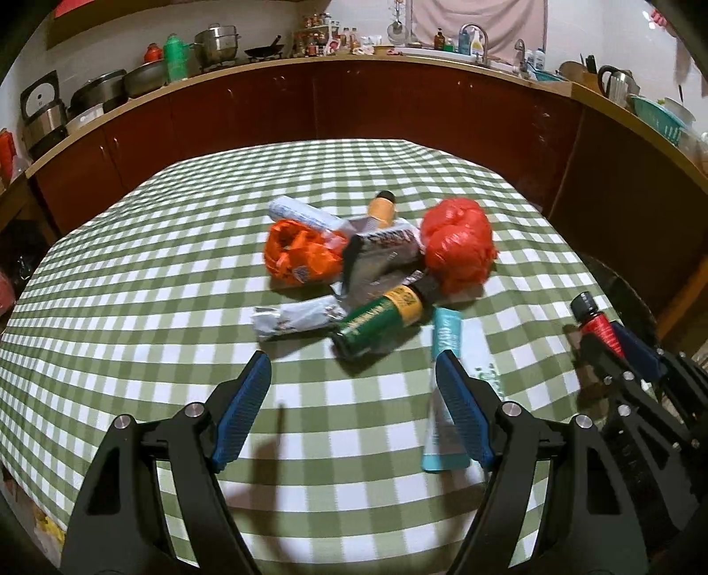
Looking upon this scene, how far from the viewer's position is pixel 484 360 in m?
0.137

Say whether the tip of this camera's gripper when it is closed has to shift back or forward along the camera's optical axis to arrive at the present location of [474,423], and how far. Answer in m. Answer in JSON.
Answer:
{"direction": "back", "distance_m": 0.060}

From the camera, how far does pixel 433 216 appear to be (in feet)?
0.625

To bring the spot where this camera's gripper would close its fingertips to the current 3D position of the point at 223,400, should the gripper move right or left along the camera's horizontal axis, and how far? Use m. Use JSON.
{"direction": "left", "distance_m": 0.044}

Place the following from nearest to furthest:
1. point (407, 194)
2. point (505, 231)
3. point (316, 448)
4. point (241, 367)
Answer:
point (316, 448) < point (241, 367) < point (505, 231) < point (407, 194)

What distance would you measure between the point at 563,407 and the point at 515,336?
0.059 m

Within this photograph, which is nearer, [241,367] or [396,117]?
[241,367]

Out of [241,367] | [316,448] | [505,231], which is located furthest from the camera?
[505,231]

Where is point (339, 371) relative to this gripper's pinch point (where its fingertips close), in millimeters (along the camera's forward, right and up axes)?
(15, -8, -12)

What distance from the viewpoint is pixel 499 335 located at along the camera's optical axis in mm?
156

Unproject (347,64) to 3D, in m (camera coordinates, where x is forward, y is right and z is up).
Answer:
(1.348, -0.054, 1.443)

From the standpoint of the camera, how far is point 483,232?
16.7cm

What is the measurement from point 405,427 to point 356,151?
409 mm

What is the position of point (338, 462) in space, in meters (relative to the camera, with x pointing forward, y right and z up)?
(0.112, -0.008, -0.086)

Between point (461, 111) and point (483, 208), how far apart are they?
148.4 cm

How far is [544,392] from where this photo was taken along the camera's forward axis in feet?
0.409

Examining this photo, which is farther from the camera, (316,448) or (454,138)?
(454,138)

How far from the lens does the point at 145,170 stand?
2.798ft

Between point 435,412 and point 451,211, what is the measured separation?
134 mm

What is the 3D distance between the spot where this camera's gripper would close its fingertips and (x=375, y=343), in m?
0.016

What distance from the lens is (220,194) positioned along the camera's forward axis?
11.69 inches

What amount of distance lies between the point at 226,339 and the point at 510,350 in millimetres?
180

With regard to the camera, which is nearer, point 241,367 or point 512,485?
point 512,485

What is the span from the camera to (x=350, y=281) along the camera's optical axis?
14.9cm

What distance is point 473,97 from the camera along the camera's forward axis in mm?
1185

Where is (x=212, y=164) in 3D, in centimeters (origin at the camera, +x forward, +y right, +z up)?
(41.9, -26.5, 22.5)

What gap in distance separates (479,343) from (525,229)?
155 mm
